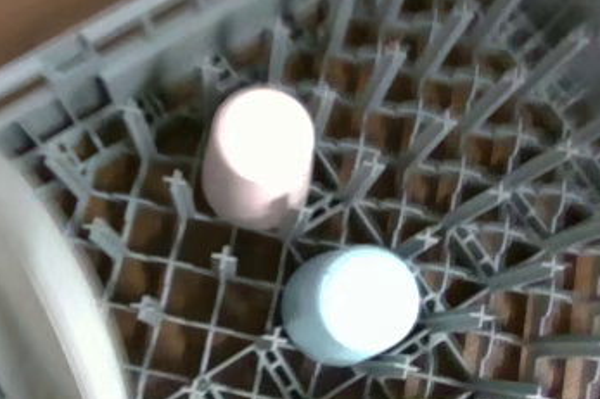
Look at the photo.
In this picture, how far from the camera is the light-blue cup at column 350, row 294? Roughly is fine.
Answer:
Estimated at 30 centimeters.
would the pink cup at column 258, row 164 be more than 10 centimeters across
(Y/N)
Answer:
N
